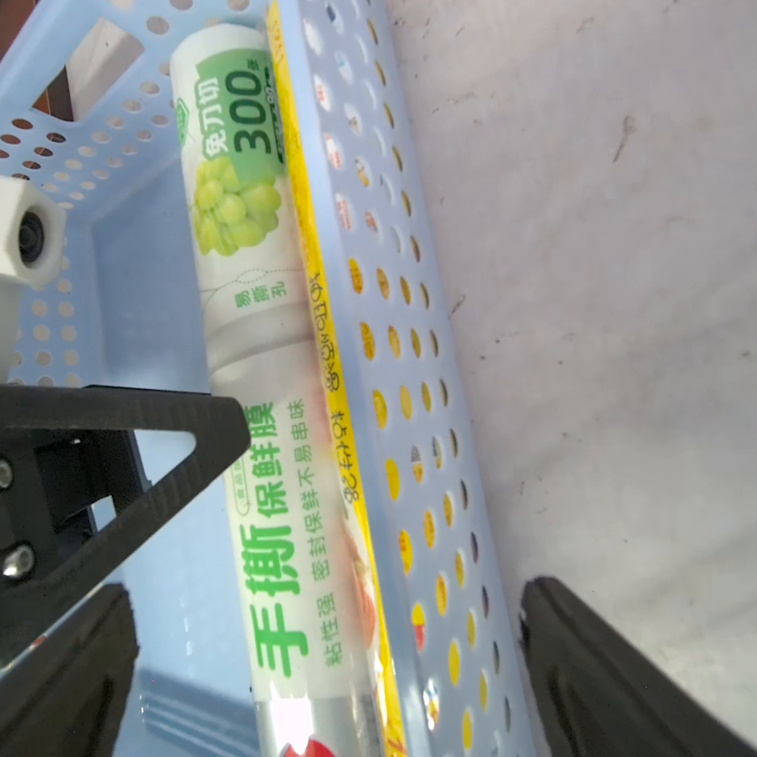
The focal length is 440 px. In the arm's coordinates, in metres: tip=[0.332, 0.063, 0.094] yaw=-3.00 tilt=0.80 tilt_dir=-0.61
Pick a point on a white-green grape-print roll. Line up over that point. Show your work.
White-green grape-print roll: pixel (240, 190)
Where the gripper would land: (461, 513)
Offset right in the image ≈ -0.062 m
Offset up in the image ≈ 0.108 m
Image right, in the arm's axes = (cos(yaw), sin(yaw)) = (cos(-3.00), sin(-3.00)) = (-0.990, -0.141)
Image up, in the arm's axes = (-sin(yaw), cos(yaw)) = (0.141, -0.990)
Move = offset right * image right + offset up * image up = -0.062 * (-0.990, -0.141) + 0.108 * (0.141, -0.990) = (0.077, -0.098) m
New position = tip + move = (0.332, 0.063) + (0.077, -0.098) = (0.409, -0.035) m
Distance to move = sqrt(0.077^2 + (-0.098)^2) = 0.125 m
Lined up before moving (within 0.02 m)? 0.125 >= 0.02, so no
